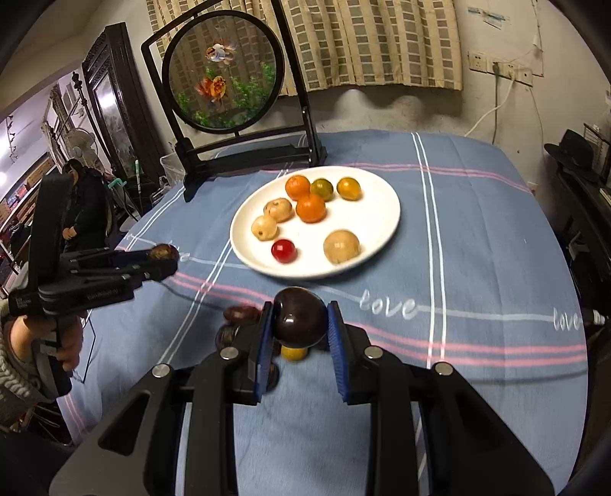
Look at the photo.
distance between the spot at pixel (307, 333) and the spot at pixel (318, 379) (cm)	12.8
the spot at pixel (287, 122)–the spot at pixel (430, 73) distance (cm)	73.5
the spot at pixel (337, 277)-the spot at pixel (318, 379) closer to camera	spot at pixel (318, 379)
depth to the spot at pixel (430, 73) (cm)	59.2
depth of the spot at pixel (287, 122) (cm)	107.3
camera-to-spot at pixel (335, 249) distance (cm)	27.7
